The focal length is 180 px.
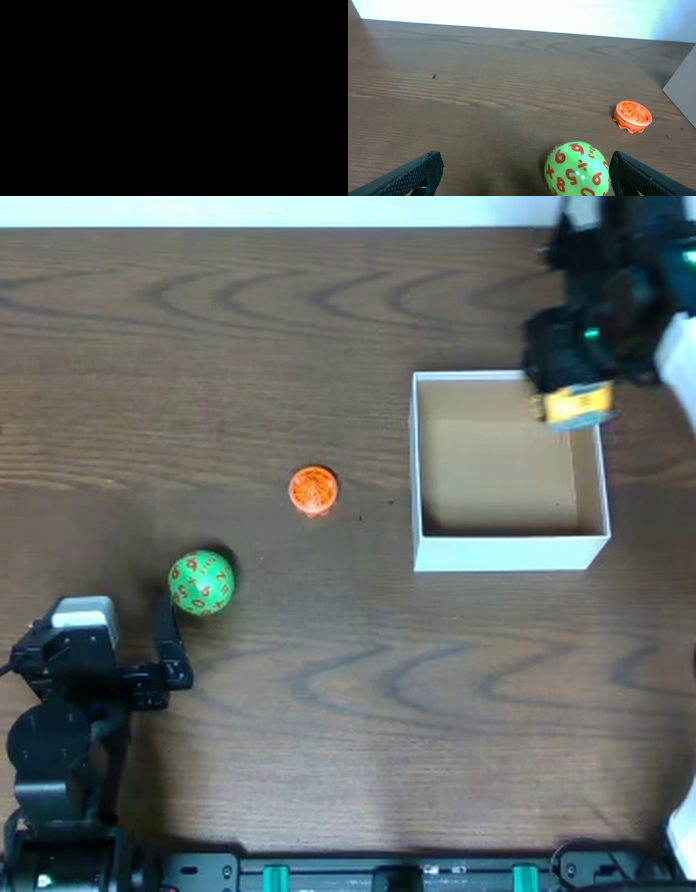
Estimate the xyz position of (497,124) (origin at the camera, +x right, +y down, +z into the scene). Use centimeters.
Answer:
(-4.0, 4.0, 26.9)

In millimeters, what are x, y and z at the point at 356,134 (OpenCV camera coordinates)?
(-233, 51, 244)

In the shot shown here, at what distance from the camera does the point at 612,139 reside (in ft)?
0.854

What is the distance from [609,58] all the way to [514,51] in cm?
24.0

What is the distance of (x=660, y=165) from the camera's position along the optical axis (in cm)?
23.2

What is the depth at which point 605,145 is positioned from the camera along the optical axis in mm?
252

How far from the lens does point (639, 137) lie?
0.874ft

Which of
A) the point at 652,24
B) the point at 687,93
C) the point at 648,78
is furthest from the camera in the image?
the point at 652,24

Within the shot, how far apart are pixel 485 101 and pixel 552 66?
18.1 cm

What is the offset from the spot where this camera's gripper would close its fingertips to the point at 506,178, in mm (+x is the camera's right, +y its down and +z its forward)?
(-19, 62, 114)

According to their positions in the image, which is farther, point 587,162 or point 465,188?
point 465,188

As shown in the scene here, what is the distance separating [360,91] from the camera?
0.309m

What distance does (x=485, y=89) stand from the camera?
1.084 feet

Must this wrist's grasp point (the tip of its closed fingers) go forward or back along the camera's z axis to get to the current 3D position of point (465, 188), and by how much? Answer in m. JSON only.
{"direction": "forward", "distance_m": 0.104}

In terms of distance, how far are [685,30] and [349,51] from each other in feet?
2.978

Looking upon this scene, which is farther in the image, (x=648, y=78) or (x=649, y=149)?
(x=648, y=78)

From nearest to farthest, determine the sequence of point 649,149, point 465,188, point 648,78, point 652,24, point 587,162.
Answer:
point 587,162 < point 465,188 < point 649,149 < point 648,78 < point 652,24

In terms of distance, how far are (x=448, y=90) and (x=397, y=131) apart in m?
0.106

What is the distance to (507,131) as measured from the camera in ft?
0.855

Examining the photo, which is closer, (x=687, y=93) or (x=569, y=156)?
(x=569, y=156)

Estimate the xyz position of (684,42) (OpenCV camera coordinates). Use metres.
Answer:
(0.503, -0.174, 0.547)

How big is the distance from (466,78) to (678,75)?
402 mm

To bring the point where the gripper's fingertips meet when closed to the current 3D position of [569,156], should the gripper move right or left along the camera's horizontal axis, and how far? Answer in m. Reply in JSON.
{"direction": "right", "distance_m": 0.044}

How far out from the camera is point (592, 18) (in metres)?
0.522

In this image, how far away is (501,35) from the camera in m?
0.515

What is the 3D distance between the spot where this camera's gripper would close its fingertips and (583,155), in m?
0.091

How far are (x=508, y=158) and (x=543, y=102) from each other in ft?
0.401
